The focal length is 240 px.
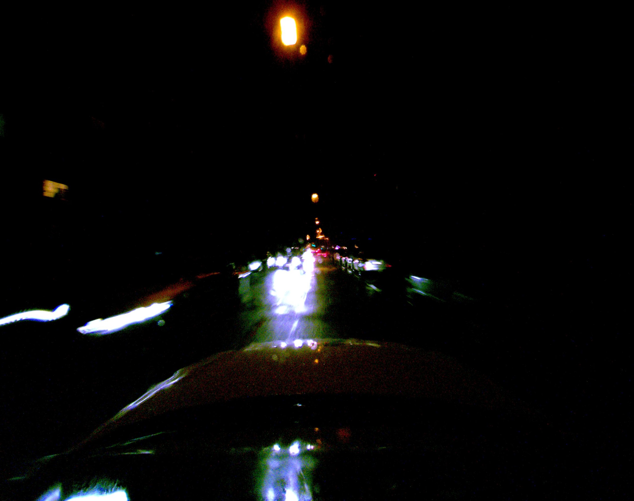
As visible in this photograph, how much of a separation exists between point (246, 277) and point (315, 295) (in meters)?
2.44

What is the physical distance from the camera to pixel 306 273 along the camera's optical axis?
16.7 m

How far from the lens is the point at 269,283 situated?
11.2 meters

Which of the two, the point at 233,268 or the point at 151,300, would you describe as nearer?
the point at 151,300

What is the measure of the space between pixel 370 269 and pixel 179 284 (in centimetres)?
1077

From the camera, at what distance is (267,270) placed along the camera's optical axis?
19.0 meters

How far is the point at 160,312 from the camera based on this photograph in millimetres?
3550

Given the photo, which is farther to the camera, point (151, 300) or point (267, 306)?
point (267, 306)

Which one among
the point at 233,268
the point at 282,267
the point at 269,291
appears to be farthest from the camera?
the point at 282,267

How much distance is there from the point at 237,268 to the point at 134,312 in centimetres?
327

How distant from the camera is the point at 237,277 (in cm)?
638

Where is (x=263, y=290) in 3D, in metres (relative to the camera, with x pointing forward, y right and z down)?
(9.23, -2.27, 1.57)

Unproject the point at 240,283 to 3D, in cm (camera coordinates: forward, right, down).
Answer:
(645, -221, 93)

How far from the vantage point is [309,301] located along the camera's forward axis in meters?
7.22

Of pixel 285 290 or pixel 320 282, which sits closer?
pixel 285 290

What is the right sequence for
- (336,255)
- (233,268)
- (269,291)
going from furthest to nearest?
(336,255)
(269,291)
(233,268)

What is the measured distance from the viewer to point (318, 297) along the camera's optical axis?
7.82 metres

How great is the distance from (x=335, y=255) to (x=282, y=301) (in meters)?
23.0

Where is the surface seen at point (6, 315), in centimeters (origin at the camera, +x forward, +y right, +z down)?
(627, -832, 175)

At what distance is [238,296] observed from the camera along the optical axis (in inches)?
258

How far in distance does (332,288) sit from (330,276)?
4.79 m

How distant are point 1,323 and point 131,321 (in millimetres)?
5438

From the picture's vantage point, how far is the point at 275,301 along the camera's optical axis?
7.13 metres
